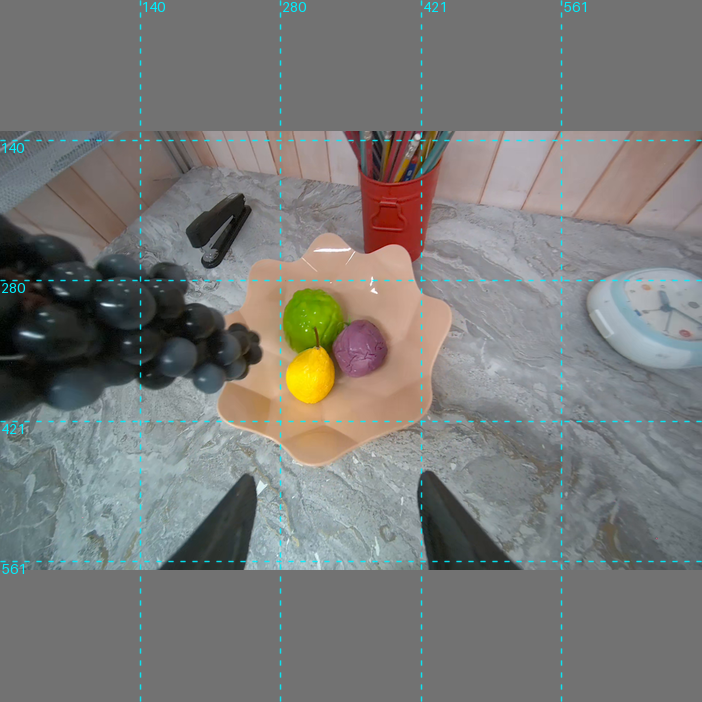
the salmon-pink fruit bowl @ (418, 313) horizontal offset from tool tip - 9.4 centimetres right.
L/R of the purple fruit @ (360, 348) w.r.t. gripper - Right.
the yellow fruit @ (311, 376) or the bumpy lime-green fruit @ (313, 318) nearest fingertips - The yellow fruit.
